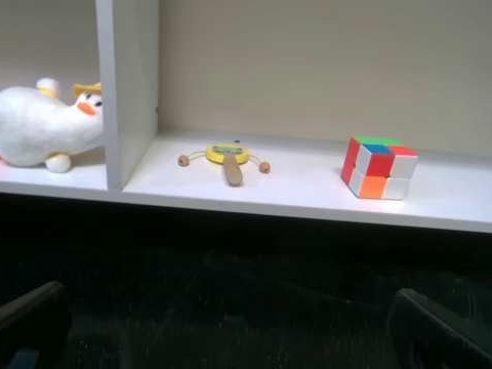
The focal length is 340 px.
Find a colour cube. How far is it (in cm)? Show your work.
Location: (380, 162)
Opposite edges: (346, 160), (410, 177)
Apparent size = sqrt((410 - 346)^2 + (177 - 160)^2) = 66 px
Real size ≈ 6.4 cm
Distance = focal length * real size / apparent size = 340 * 6.4 / 66 = 33.0 cm
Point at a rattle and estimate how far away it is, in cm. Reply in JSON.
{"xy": [228, 154], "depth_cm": 39.8}
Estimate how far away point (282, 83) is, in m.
0.451
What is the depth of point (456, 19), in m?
0.420
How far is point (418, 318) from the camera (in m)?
0.084
